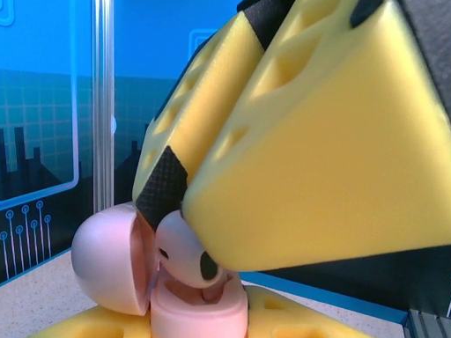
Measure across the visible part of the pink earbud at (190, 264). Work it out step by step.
Real span ≈ 1.5 cm
Opposite edges: (160, 223), (207, 287)
Span in the image = √((207 − 160)² + (287 − 223)²) = 79 px
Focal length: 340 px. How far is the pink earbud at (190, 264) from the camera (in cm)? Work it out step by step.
Distance from the camera = focal length × real span / span in the image = 340 × 1.5 / 79 = 6.5 cm
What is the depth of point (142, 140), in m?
0.836
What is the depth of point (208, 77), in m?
0.082
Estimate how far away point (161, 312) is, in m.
0.063
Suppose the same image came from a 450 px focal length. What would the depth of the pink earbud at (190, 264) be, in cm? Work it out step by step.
Distance from the camera = focal length × real span / span in the image = 450 × 1.5 / 79 = 8.5 cm
